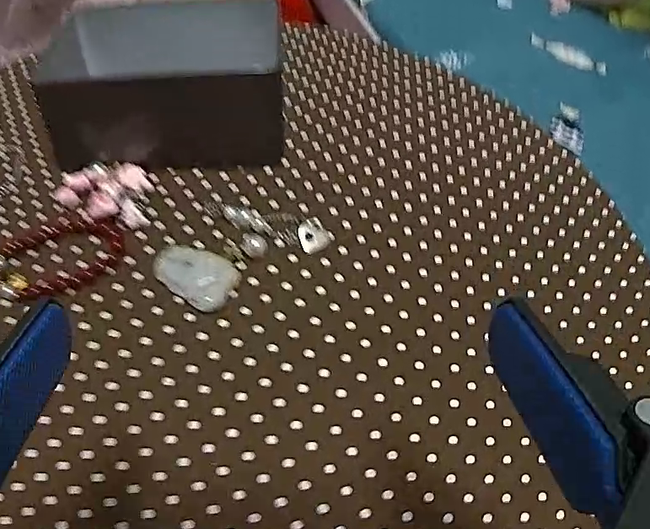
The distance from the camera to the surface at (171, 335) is 9.2 in.
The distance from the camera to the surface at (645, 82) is 34.5 in.
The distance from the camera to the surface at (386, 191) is 11.5 in.
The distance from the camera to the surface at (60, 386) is 8.3 in.
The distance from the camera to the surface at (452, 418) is 8.4 in.
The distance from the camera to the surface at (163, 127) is 10.6 in.
